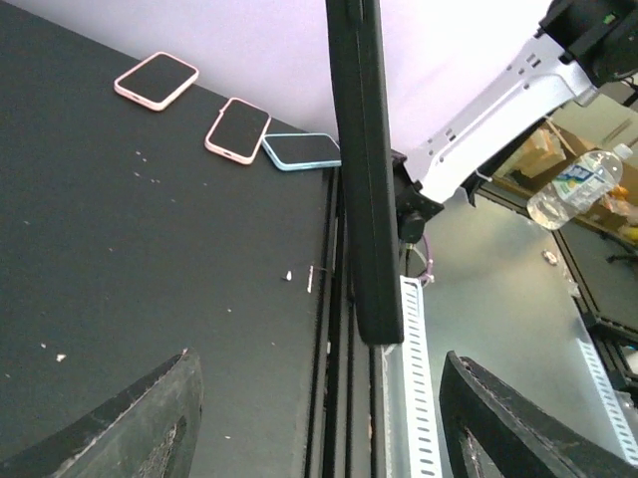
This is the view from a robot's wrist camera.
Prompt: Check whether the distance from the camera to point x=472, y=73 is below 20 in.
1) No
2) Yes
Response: 1

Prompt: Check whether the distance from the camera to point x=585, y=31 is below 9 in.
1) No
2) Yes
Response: 1

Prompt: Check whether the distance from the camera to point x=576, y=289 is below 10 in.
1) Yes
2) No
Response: 2

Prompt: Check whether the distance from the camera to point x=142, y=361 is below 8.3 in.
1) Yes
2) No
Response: 2

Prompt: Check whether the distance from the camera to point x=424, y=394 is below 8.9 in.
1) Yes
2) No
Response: 2

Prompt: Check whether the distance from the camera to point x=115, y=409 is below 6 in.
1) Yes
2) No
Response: 1

